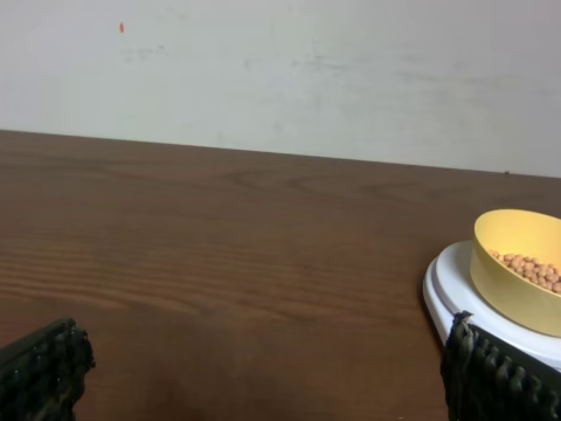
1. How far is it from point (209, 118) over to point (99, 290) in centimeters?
Measured point to point, point (209, 118) and point (99, 290) are 34.1 centimeters apart.
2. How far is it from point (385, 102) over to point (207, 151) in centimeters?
Measured point to point, point (385, 102) and point (207, 151) are 28.2 centimeters apart.
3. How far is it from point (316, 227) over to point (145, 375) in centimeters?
Measured point to point, point (316, 227) and point (145, 375) are 24.8 centimeters apart.
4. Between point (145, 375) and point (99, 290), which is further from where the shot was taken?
Given point (99, 290) and point (145, 375), the farther one from the lens is point (99, 290).
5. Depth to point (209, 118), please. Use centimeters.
The distance between the lens and point (209, 118) is 58.6 centimeters.
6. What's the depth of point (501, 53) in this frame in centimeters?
Point (501, 53) lies at roughly 54.3 centimeters from the camera.
